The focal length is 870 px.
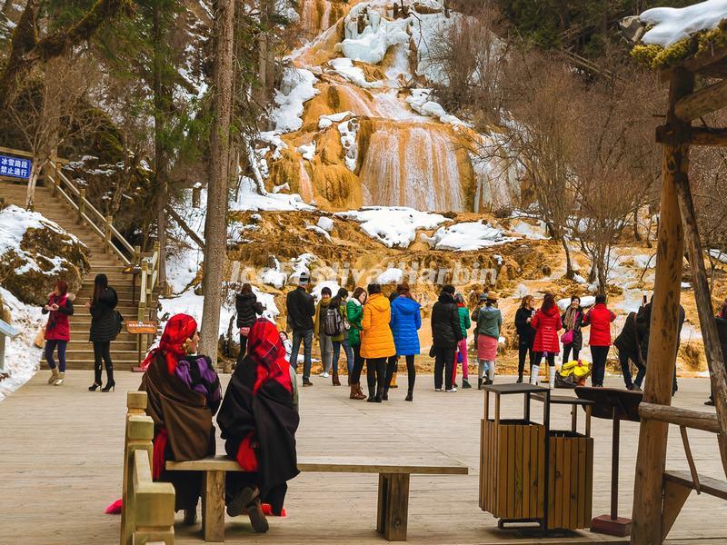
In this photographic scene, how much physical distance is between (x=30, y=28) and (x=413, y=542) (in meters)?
10.2

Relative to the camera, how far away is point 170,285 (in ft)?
95.9

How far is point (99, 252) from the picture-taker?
23.6 m

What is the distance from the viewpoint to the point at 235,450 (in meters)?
5.79

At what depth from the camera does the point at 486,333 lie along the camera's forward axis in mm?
14836

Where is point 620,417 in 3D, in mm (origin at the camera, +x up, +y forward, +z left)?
(-1086, 6484, -1924)

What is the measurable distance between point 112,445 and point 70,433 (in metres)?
0.90

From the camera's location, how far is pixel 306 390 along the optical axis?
14.6 m

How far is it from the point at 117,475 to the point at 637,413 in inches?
175

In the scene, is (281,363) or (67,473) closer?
(281,363)

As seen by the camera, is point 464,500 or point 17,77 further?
point 17,77

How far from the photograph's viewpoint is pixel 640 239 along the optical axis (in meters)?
34.8

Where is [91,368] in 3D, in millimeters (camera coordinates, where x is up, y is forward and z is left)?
(-1911, 17250, 5426)

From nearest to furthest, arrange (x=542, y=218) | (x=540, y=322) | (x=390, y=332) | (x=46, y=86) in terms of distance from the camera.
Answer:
(x=390, y=332) < (x=540, y=322) < (x=46, y=86) < (x=542, y=218)

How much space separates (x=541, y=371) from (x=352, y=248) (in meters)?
13.8

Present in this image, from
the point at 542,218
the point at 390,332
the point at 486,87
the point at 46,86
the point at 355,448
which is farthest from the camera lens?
the point at 486,87

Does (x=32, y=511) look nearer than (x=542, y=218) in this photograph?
Yes

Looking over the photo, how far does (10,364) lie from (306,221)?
19.8m

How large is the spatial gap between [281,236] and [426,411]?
69.2ft

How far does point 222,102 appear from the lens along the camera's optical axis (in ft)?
49.5

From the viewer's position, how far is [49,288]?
1866 centimetres

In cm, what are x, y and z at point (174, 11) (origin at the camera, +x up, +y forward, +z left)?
(771, 2553, 556)

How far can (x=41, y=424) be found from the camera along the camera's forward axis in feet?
33.9
